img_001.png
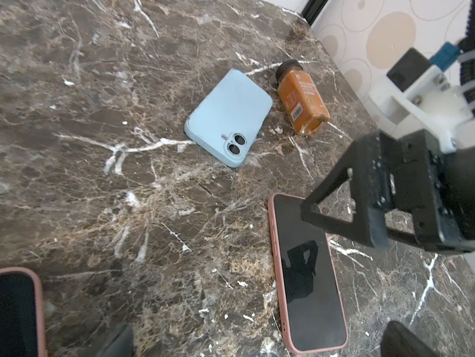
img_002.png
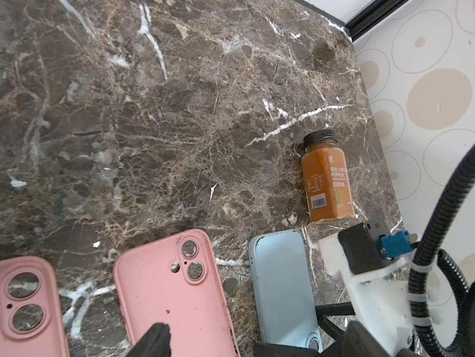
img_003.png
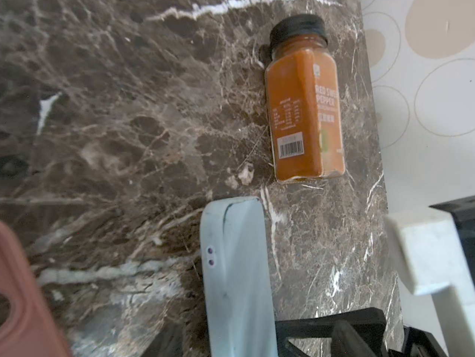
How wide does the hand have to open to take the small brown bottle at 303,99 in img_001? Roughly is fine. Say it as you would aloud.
two inches
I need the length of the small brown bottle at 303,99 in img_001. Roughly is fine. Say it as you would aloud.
four inches
